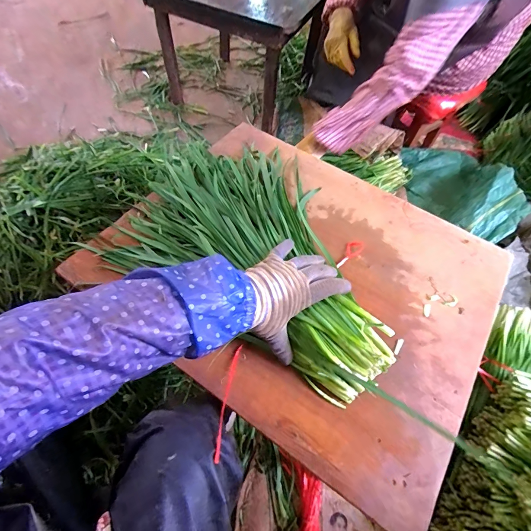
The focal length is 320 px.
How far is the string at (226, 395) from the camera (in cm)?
40.2
